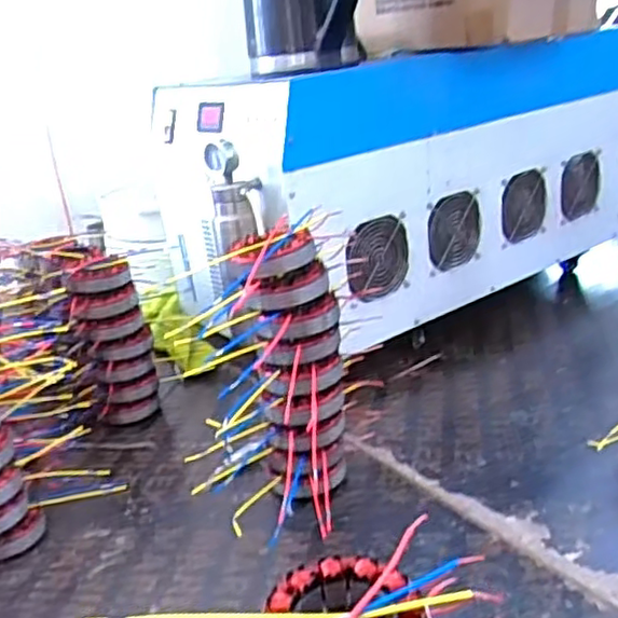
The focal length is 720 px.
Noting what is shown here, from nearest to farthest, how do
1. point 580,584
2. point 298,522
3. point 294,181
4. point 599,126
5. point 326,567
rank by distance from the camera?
point 326,567, point 580,584, point 298,522, point 294,181, point 599,126

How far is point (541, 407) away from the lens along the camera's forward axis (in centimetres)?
91.0

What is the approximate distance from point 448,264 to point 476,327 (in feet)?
0.417

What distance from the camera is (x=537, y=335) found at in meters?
1.124

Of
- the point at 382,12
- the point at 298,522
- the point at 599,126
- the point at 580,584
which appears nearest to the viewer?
the point at 580,584

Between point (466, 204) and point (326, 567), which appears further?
point (466, 204)

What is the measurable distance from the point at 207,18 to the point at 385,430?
1.203 meters

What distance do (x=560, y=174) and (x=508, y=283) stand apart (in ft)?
0.676

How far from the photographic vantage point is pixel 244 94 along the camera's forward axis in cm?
93.8

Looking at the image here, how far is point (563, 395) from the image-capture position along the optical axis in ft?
3.063

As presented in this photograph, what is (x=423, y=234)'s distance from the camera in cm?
103.8

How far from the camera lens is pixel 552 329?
114.3cm

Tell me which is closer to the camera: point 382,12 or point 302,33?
point 302,33

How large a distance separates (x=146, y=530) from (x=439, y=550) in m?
0.306

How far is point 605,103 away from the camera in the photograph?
4.029ft

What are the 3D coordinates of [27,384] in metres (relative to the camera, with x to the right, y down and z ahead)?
(-0.300, 0.080, 0.765)

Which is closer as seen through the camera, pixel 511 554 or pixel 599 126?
pixel 511 554

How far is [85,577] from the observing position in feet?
2.285

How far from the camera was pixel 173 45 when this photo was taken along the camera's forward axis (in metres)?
1.740

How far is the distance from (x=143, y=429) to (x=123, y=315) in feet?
0.514

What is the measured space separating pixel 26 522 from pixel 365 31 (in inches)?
32.41

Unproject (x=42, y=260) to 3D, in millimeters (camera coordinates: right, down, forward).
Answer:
(-354, -64, 958)

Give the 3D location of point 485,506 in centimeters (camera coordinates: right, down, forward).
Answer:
(17.9, 20.0, 73.0)
